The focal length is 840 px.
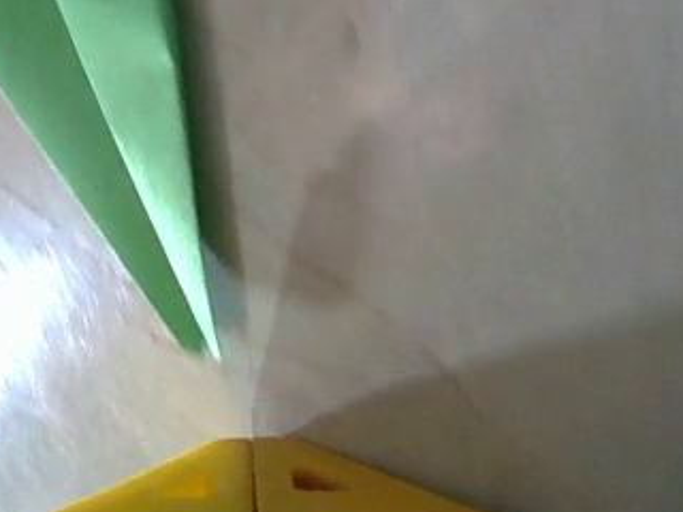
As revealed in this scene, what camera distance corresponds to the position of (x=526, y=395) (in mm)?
69

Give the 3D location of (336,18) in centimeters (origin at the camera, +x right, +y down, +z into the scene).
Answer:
(0.0, -1.8, 6.1)

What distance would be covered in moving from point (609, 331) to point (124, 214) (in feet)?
0.162

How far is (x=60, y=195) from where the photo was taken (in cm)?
9.4

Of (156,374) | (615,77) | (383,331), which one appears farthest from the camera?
(156,374)

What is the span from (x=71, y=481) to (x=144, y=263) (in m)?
0.056

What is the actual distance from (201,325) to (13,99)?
1.30 inches

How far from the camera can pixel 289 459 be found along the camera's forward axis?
0.086m

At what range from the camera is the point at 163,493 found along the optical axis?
0.258 ft

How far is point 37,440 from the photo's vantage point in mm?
129

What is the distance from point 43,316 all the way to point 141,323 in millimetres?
21

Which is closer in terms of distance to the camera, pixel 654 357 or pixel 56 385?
pixel 654 357

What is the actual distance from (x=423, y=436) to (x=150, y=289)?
1.27 inches

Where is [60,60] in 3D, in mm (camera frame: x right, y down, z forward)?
(-29, -20, 83)

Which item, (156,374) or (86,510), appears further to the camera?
(156,374)

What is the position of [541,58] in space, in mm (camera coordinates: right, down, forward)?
(13, -13, 54)

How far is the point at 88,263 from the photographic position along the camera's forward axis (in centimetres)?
9.7

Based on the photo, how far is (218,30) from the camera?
68 mm

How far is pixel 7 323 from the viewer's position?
11.7 cm

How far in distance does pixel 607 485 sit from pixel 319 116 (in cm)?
3.6

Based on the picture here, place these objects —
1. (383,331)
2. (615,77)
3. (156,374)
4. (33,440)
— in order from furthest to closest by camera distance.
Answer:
(33,440) → (156,374) → (383,331) → (615,77)

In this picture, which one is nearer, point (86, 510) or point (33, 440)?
point (86, 510)

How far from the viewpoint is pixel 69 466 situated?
4.96 inches
